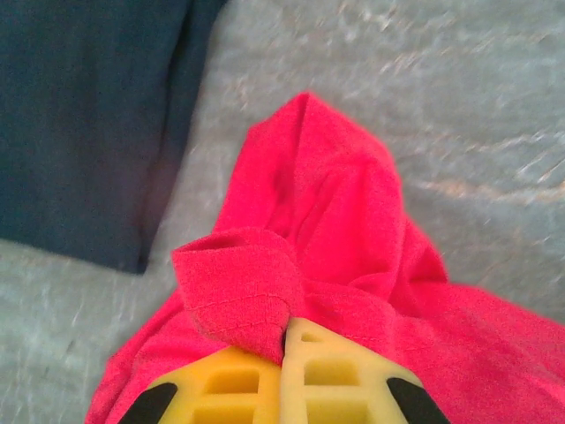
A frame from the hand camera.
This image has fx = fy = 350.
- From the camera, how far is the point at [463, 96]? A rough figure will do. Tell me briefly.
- 0.23 m or so.
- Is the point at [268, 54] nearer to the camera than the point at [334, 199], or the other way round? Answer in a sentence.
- The nearer one is the point at [334, 199].
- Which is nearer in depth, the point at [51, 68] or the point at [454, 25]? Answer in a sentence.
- That would be the point at [51, 68].
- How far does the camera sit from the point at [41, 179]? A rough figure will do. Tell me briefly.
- Depth: 0.20 m.
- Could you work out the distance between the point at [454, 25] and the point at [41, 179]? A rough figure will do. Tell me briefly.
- Roughly 0.28 m in a straight line.
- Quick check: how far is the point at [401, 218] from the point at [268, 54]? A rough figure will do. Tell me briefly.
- ~0.14 m
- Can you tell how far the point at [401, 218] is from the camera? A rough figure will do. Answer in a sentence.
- I'd estimate 0.19 m.
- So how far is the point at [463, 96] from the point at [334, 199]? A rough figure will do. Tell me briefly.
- Around 0.12 m, point to point.
